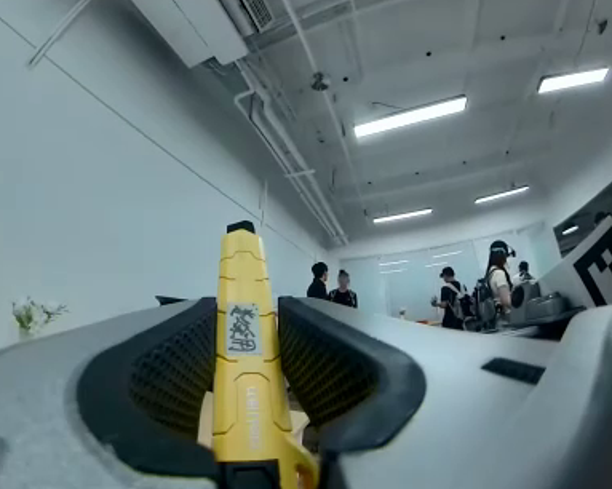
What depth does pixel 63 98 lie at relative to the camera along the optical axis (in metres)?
0.642

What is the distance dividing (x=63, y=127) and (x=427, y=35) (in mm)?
3262

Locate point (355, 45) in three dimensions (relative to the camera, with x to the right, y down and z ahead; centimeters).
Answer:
(63.6, -200.3, 200.8)

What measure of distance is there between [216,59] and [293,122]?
4.211ft

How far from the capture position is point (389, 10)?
163.3cm

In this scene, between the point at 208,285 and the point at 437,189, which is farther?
the point at 437,189

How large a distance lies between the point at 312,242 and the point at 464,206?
3.560 meters

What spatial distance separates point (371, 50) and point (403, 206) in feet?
13.171

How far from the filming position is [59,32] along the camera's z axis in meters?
0.489

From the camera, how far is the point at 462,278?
5.081 meters

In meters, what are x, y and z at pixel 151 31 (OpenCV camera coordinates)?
(-1.144, -1.619, 1.120)

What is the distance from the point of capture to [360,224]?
19.160ft

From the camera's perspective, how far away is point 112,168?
991 millimetres

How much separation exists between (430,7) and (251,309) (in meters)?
2.983

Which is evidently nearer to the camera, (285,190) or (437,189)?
(285,190)

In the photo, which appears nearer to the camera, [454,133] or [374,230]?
[454,133]

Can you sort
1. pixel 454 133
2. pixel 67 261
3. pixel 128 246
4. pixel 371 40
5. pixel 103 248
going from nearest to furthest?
pixel 67 261, pixel 103 248, pixel 128 246, pixel 371 40, pixel 454 133

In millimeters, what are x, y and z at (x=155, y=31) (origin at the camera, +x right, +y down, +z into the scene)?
(-1138, -1666, 1167)

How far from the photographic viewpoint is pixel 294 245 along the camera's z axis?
381.9 centimetres

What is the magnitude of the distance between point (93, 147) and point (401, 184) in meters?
5.296

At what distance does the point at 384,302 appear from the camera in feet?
17.763

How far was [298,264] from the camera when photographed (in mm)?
3870

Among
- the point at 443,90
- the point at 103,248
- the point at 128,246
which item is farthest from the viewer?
the point at 443,90
